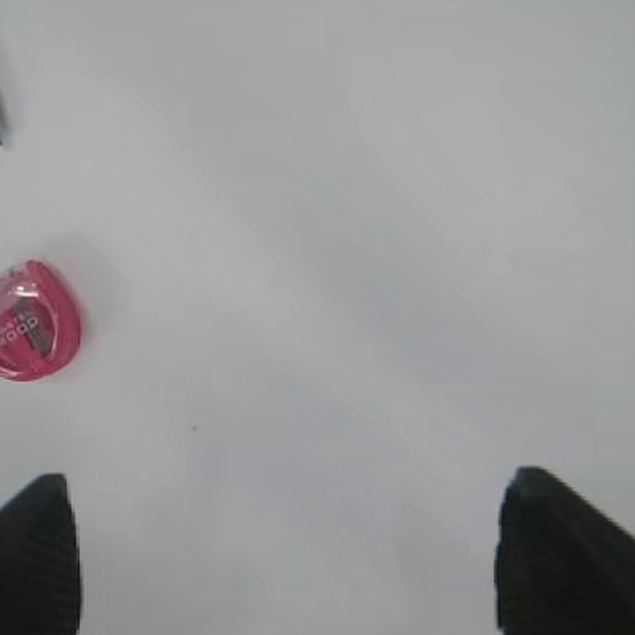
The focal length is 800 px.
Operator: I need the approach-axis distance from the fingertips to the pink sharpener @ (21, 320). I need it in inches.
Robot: Roughly 6.5 in ahead of the tips.
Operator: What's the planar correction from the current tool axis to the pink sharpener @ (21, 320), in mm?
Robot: Move the gripper 91 mm left and 43 mm down.
